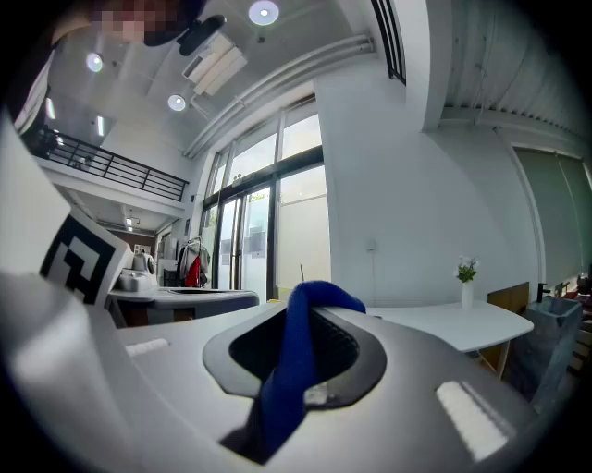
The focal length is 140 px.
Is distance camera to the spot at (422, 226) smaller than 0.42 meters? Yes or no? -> No.
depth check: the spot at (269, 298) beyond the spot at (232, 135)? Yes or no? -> No.
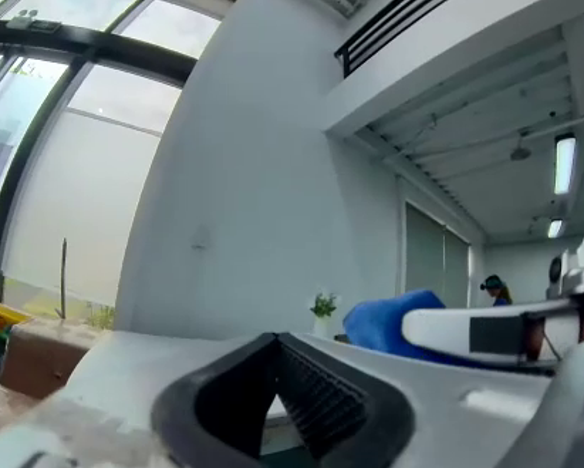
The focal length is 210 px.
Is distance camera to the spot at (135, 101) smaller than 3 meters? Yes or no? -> Yes.
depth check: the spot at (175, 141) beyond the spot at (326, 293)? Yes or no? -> No.
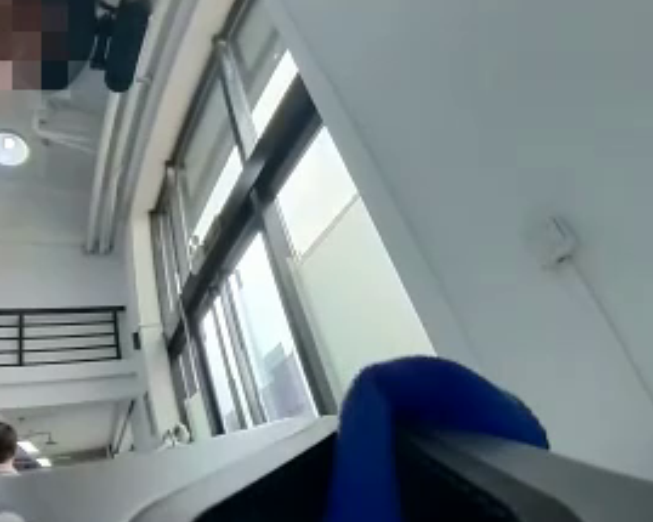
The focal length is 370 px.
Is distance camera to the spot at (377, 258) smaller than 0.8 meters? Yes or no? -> No.
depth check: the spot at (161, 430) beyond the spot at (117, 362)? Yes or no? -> No.
